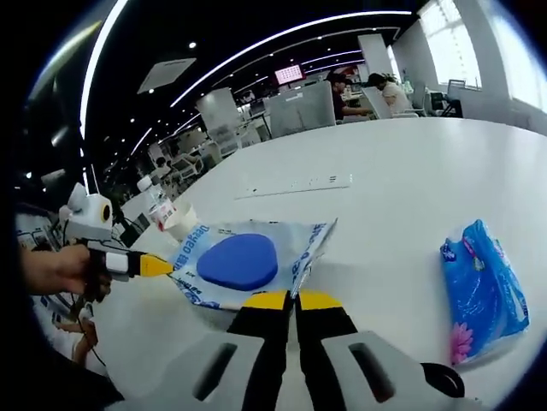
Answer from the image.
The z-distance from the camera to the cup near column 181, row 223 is 27.1 cm.
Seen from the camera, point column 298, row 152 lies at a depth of 61.6 cm.
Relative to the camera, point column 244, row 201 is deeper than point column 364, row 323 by 29.7 cm.
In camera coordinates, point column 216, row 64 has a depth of 318.5 cm.
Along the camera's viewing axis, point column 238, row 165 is 76.2 cm out.
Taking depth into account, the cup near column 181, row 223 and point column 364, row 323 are 30.2 cm apart.
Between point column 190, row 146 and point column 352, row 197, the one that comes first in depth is point column 352, row 197.
